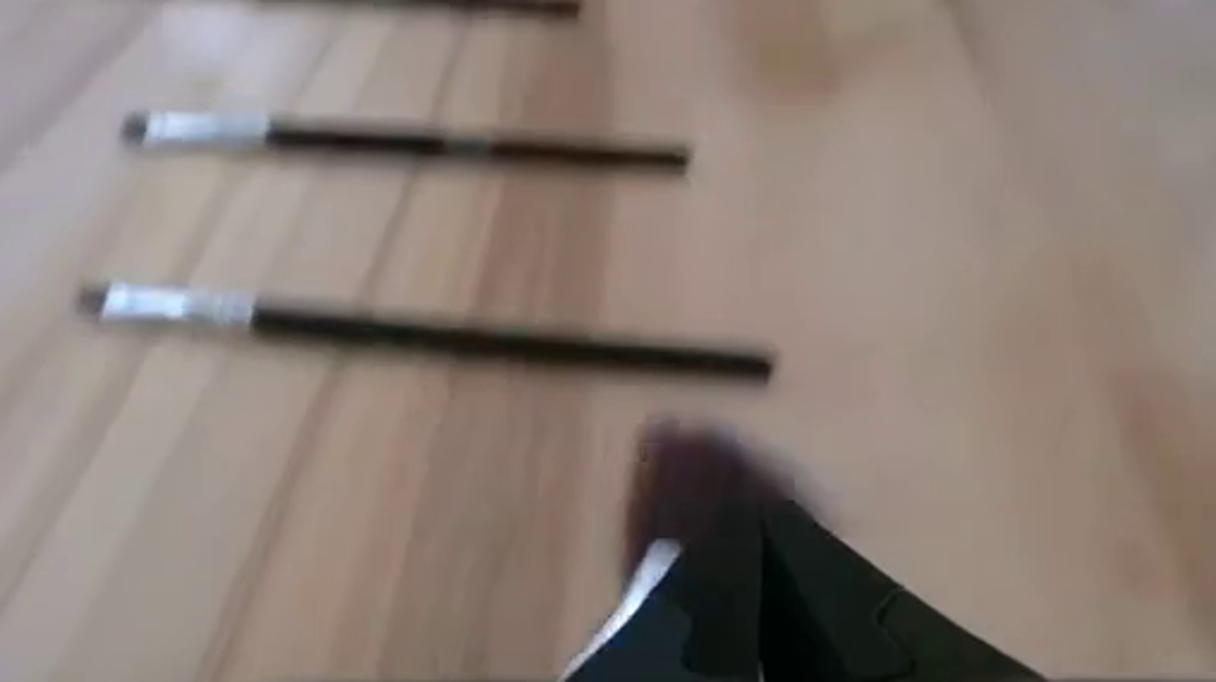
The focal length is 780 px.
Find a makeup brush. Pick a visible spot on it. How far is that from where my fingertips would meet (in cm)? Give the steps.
Where the fingertips would meet: pixel (757, 537), depth ≈ 11.0 cm
Makeup brush: pixel (156, 130), depth ≈ 19.2 cm
Forward = object depth − fingertip depth = 19.2 − 11.0 = 8.2 cm
Right of the fingertips ≈ -14.3 cm
Down from the fingertips ≈ -8.7 cm
Straight-line distance = √(forward² + right² + down²) = √(8.2² + (-14.3)² + (-8.7)²) = 18.6 cm
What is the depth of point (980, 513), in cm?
14.2
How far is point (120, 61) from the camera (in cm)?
21.0
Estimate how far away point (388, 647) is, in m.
0.118
